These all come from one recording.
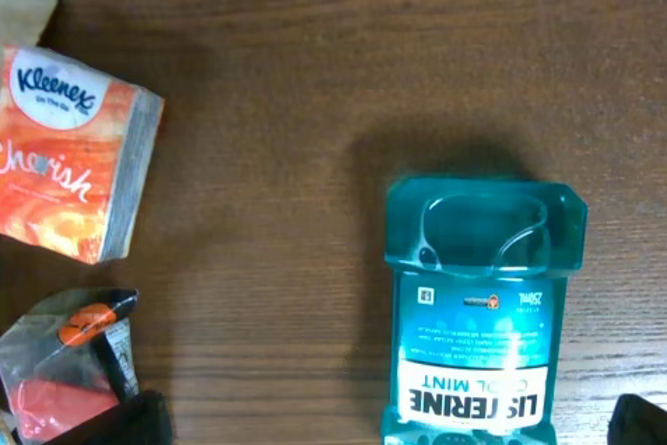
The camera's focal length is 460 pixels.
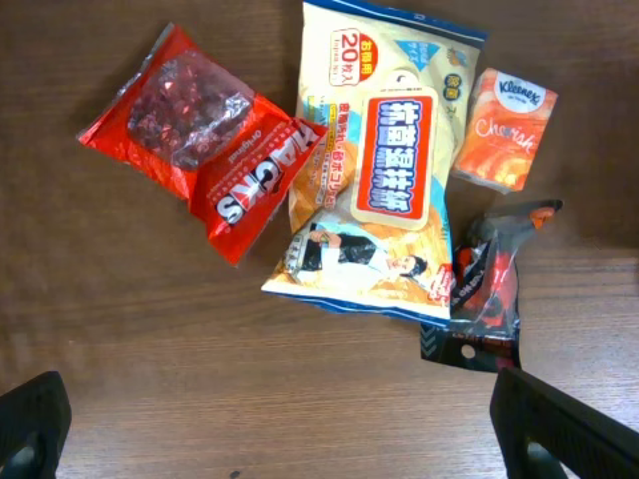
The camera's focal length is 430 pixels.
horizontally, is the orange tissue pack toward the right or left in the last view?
right
